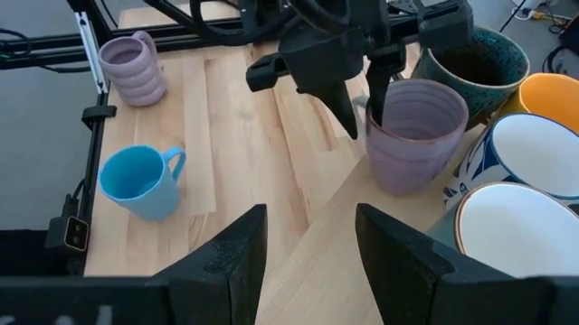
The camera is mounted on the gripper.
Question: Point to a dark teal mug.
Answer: (475, 63)

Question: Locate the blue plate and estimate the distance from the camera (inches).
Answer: Not in the image

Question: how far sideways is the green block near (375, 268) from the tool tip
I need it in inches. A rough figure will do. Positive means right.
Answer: No green block in this image

